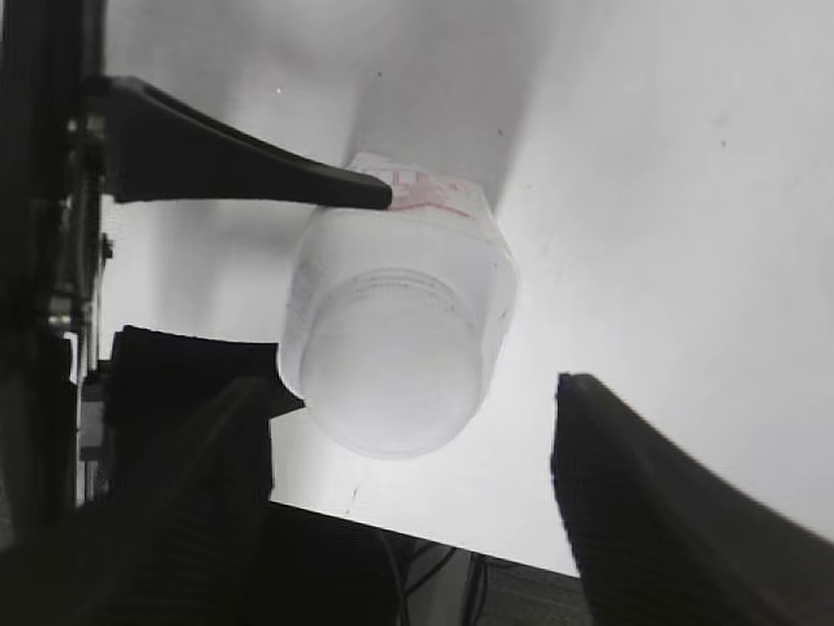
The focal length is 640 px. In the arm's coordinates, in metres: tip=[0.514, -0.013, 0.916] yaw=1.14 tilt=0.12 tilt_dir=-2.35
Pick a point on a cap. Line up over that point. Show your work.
Cap: at (388, 378)
Where the gripper would land: (418, 391)
Offset right in the image ≈ -0.006 m
Offset up in the image ≈ 0.003 m
Image right, in the arm's axes = (cos(yaw), sin(yaw)) = (cos(1.14), sin(1.14)) = (0.418, 0.909)
Image up, in the arm's axes = (-sin(yaw), cos(yaw)) = (-0.909, 0.418)
Move = offset right · image right + offset up · image up = -0.006 · (0.418, 0.909) + 0.003 · (-0.909, 0.418) = (-0.005, -0.004) m
Goal = tip + move = (0.514, -0.013) + (-0.005, -0.004) = (0.509, -0.017) m
Length of the move = √((-0.005)² + (-0.004)²) = 0.006 m
Lined up before the move (within 0.02 m)? 0.006 < 0.02, so yes
